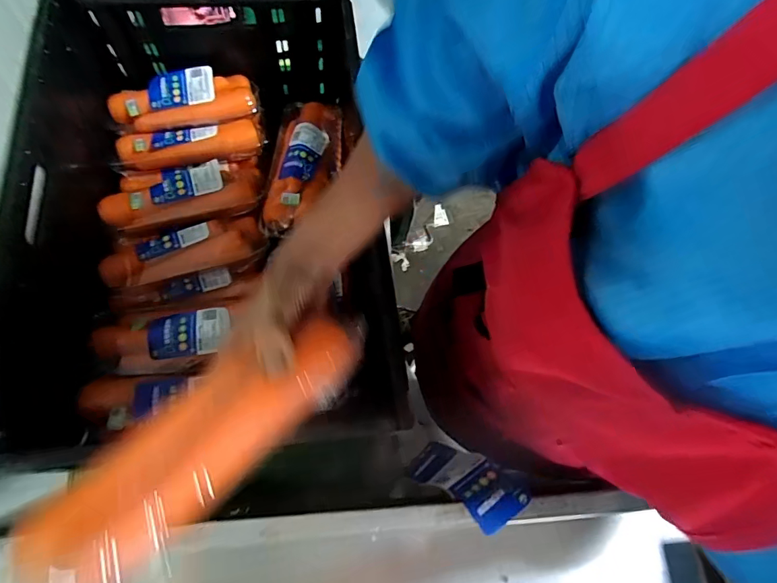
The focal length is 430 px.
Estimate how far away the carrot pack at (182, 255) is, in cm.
59.2
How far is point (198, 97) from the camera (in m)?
0.647
